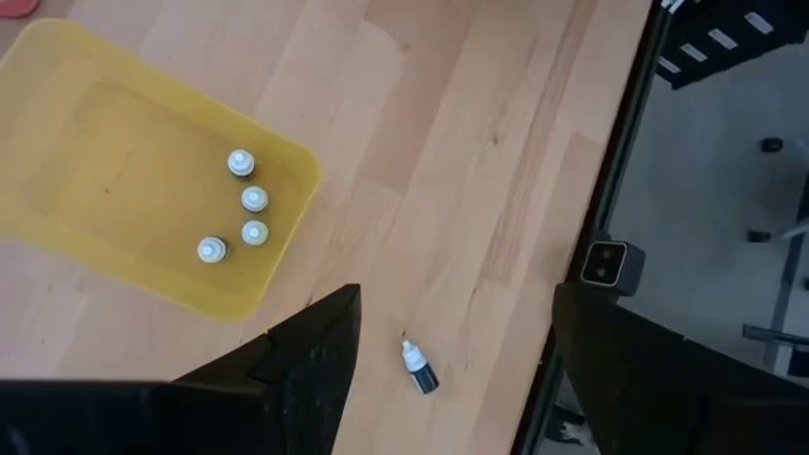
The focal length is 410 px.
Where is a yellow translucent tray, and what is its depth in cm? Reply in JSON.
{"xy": [119, 187], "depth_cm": 30.2}
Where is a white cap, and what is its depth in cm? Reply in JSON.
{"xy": [254, 229], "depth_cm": 29.4}
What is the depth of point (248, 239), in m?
0.295
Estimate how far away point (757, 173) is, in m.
1.590
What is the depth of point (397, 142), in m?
0.368
